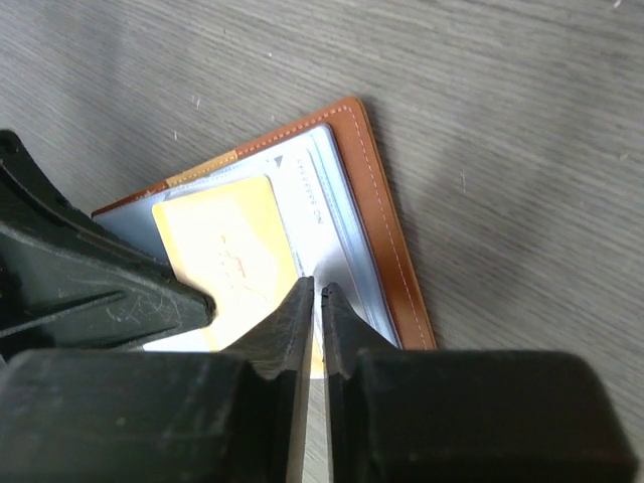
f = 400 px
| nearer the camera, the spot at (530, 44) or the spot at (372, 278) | The spot at (530, 44) |
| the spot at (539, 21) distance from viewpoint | 10.4 cm |
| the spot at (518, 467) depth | 2.9 cm |
